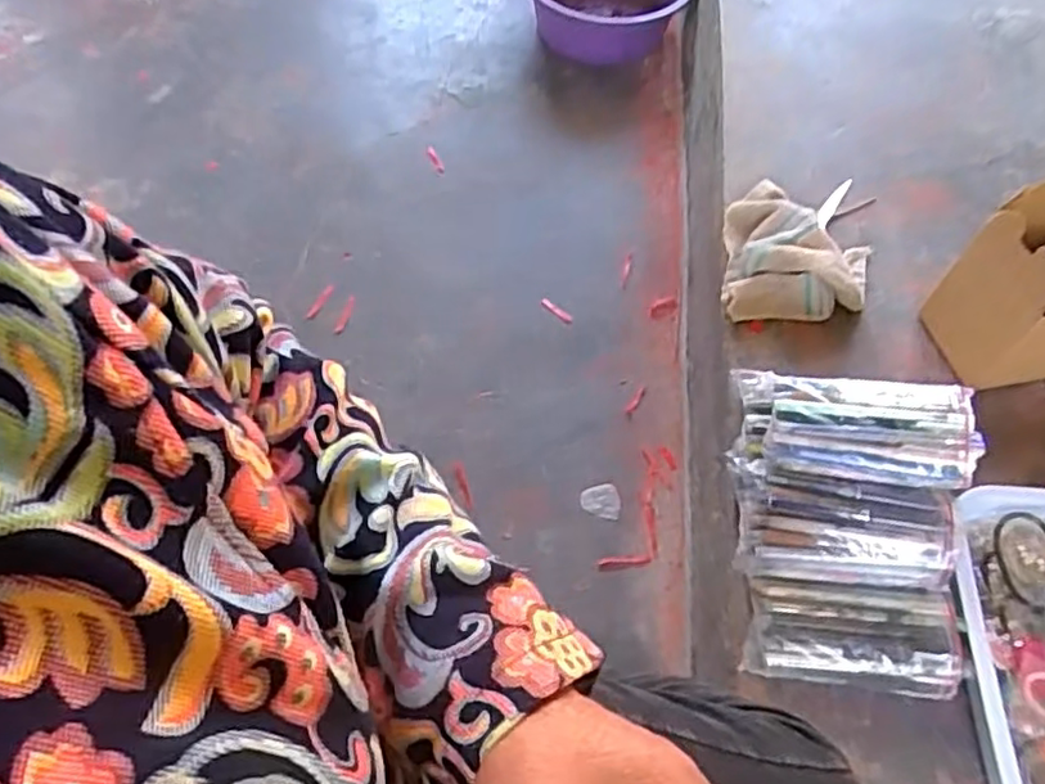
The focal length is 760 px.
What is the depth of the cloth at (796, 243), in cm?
81.1
